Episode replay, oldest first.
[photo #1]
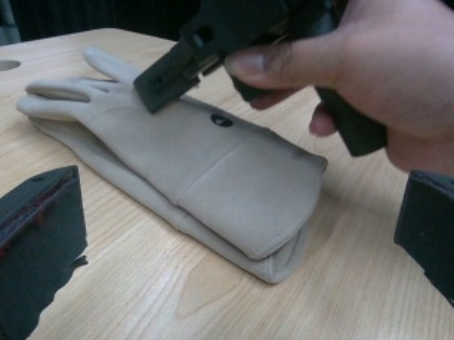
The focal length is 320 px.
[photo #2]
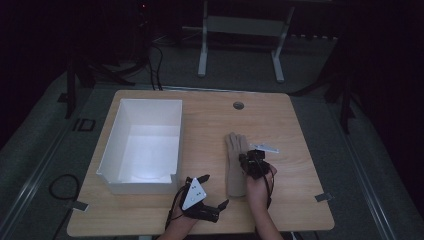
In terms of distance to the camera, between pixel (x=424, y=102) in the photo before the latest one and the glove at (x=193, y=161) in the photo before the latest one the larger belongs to the glove at (x=193, y=161) in the photo before the latest one.
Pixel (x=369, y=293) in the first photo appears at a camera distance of 6.2 inches.
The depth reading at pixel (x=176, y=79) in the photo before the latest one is 7.1 inches.
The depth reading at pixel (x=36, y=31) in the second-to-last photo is 42.1 inches.
